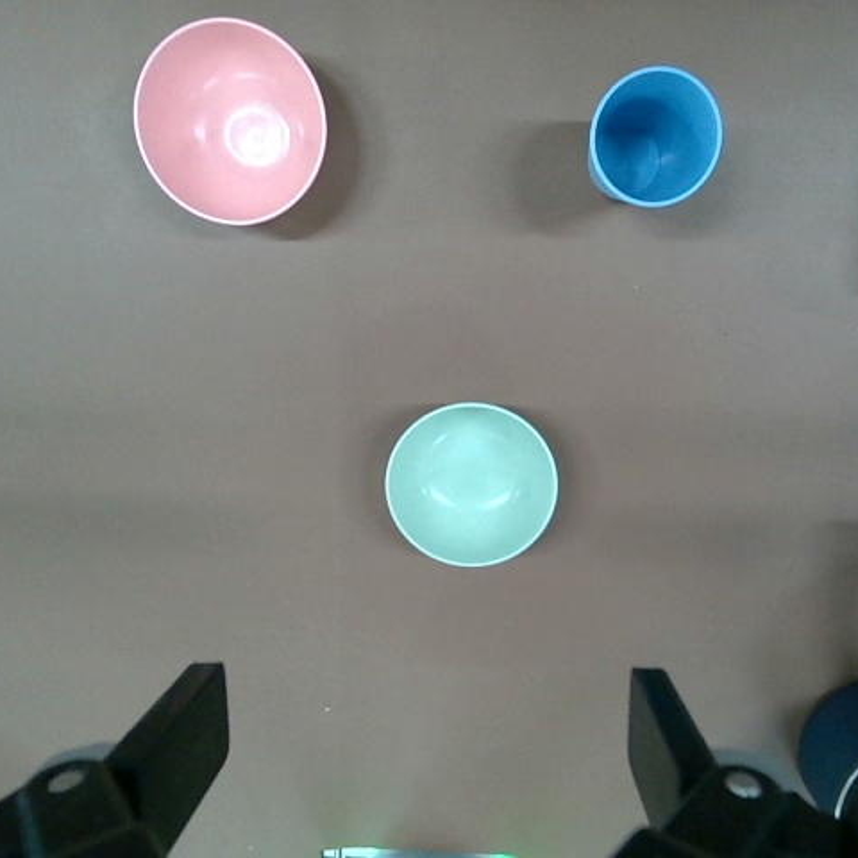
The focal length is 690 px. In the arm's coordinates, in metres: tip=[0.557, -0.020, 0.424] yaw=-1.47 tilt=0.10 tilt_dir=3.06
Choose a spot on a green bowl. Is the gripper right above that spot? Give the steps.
Green bowl: pixel (472, 478)
Spot straight below the gripper: (470, 401)
Error right in the image ≈ 0.001 m
Error up in the image ≈ -0.068 m
Image right, in the arm's axes = (cos(yaw), sin(yaw)) = (cos(-1.47), sin(-1.47)) = (0.101, -0.995)
Image up, in the arm's axes = (-sin(yaw), cos(yaw)) = (0.995, 0.101)
Move = error right × image right + error up × image up = 0.001 × (0.101, -0.995) + (-0.068) × (0.995, 0.101) = (-0.068, -0.008) m
Goal = tip + move = (0.557, -0.020) + (-0.068, -0.008) = (0.489, -0.028) m
Length of the move = √((-0.068)² + (-0.008)²) = 0.068 m
Lined up (within 0.02 m)? 0.068 ≥ 0.02, so no
